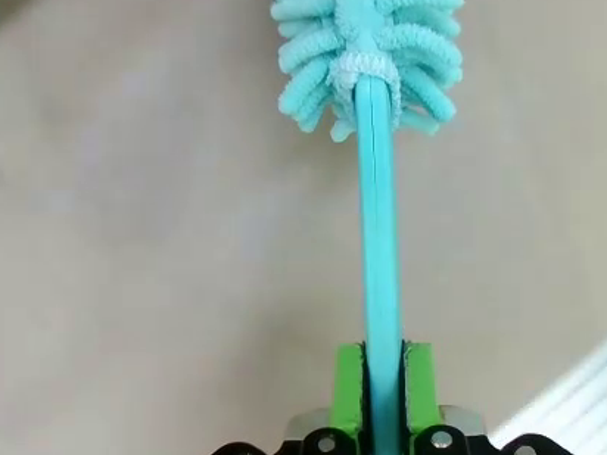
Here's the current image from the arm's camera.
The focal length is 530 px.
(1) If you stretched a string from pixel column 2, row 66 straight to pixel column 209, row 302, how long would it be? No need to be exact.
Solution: around 21 centimetres
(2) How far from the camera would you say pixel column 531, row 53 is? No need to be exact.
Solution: around 32 centimetres
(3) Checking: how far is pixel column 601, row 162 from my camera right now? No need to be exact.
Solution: around 33 centimetres
